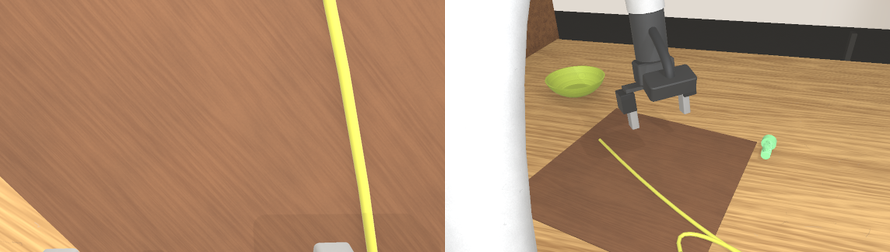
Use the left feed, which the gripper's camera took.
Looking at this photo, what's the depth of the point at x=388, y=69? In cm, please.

13.7

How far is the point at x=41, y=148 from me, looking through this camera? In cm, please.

15.7

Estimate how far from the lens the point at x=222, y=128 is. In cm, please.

14.8

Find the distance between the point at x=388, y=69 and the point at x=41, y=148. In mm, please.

184

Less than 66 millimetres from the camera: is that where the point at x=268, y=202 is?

no

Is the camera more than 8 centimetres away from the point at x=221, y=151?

yes

